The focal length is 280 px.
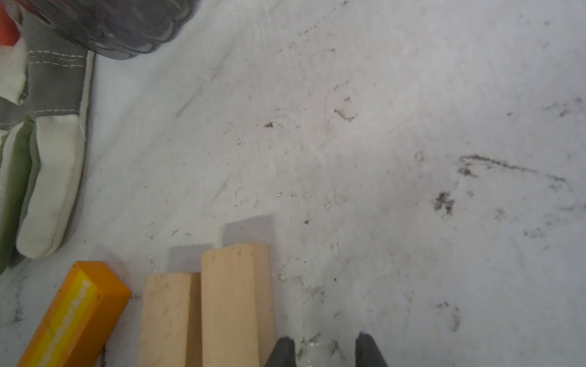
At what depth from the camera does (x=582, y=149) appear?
0.086 metres

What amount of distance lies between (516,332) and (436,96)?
0.085m

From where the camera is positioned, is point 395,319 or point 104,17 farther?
point 104,17

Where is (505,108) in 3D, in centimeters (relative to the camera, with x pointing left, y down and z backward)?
(-8.1, -2.7, -9.9)

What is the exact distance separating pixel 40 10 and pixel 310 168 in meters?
0.161

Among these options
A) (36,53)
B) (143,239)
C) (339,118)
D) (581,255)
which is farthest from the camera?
(36,53)

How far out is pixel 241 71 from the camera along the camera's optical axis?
153mm

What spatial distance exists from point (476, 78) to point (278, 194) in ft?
0.308

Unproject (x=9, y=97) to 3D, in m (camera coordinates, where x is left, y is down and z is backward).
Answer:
(0.185, -0.053, -0.206)

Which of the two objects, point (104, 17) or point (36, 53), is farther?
point (36, 53)

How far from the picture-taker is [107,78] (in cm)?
19.4

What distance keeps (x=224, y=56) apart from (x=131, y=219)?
97 millimetres

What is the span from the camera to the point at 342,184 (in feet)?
0.385

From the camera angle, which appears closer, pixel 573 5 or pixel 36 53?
pixel 573 5

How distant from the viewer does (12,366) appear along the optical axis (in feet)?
0.553

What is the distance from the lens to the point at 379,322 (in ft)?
0.328

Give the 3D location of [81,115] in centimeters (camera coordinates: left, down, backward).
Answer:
(12.7, -3.9, -18.6)

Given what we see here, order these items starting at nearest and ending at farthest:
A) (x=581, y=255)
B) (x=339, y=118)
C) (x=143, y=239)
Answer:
1. (x=581, y=255)
2. (x=339, y=118)
3. (x=143, y=239)

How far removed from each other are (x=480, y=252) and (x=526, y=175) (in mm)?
31

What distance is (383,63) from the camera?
122mm

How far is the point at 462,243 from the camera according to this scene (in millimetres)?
95

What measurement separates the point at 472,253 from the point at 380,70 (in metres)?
0.080

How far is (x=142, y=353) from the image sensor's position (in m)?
0.120
